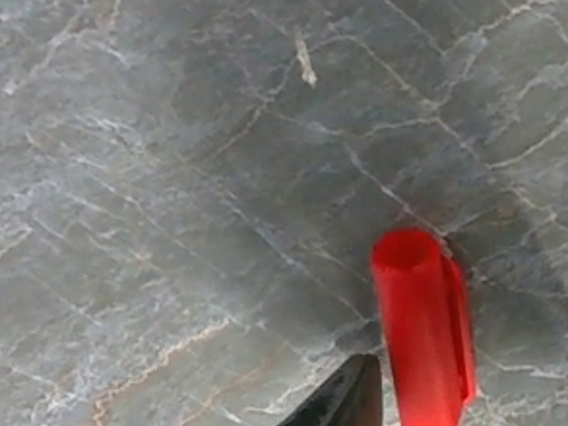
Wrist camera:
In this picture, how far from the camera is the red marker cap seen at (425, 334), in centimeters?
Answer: The depth is 13.6 cm.
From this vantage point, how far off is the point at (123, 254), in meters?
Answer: Maybe 0.146 m.
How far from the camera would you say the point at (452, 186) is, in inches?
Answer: The camera is 5.1 in from the point at (452, 186).
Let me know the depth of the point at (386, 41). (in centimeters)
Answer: 11.6 cm or so.
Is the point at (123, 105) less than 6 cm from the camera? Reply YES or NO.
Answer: NO
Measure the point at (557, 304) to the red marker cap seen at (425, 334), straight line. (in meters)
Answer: Straight line: 0.025 m.
